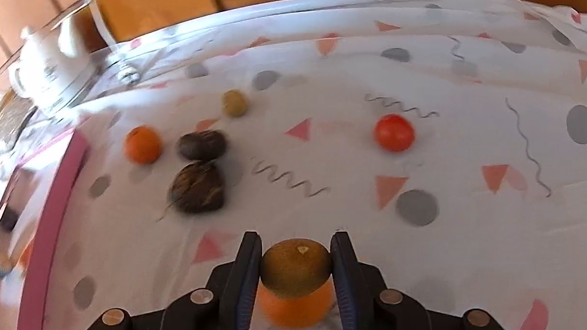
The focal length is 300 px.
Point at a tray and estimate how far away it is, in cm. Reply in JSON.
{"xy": [40, 185], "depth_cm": 31.2}
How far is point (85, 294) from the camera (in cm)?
19.2
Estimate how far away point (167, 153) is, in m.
0.279
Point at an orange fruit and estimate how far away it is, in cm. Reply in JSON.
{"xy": [142, 141], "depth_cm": 25.6}
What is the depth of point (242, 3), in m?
0.409
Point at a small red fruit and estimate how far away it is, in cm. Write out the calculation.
Position in the image: (393, 132)
Endpoints: (377, 122), (411, 145)
Size in the image = √((411 - 377)² + (145 - 122)²) = 41 px
Real size ≈ 3.1 cm
Distance = focal length × real size / size in the image = 300 × 3.1 / 41 = 22.7 cm
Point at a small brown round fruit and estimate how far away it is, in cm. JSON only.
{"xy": [297, 265], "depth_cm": 10.6}
